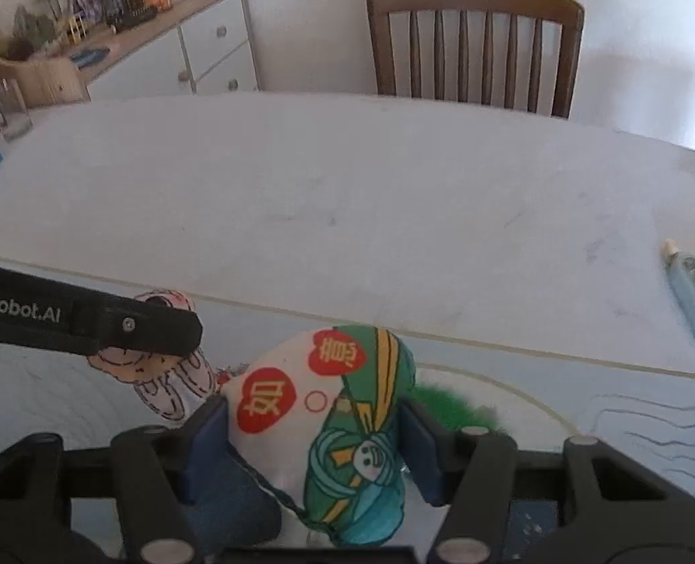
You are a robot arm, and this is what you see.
Operator: What distance is the point at (x=586, y=93) from the camera at? Tell me briefly.
Robot: That's 103.8 cm.
Operator: Find the depth of the point at (x=486, y=361). Tell me briefly.
Robot: That's 26.7 cm.
Operator: Give me the depth of the point at (x=81, y=85). Tell me briefly.
Robot: 64.0 cm.
Operator: Seen from the camera, which is farther off, the point at (x=296, y=255) or the point at (x=38, y=182)? Tell me briefly.
Robot: Farther: the point at (x=38, y=182)
Operator: Verify: the point at (x=507, y=44) has smaller depth from the camera than the point at (x=272, y=75). (yes/no)
Robot: yes
Operator: How far off is the point at (x=586, y=93) from the point at (x=81, y=85)? Tell me briefly.
Robot: It's about 105.8 cm.
